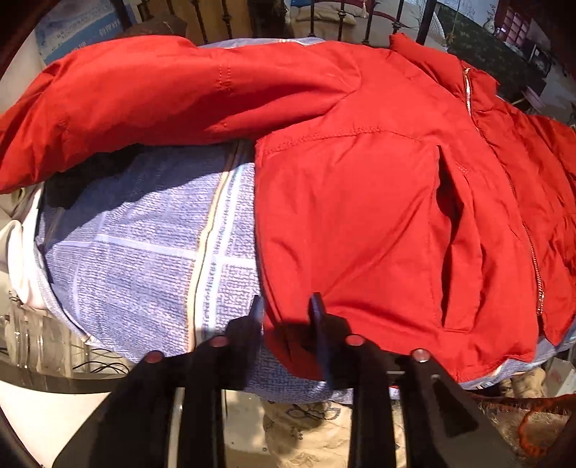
The camera depth at the spot at pixel (339,362) is 7.4cm.
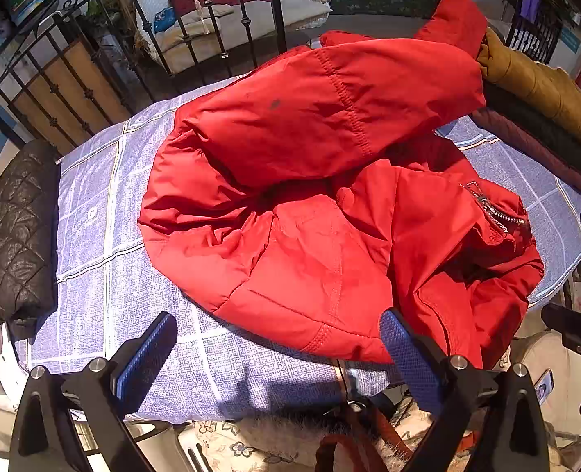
The camera depth at the spot at pixel (486,159) is 32.3cm.
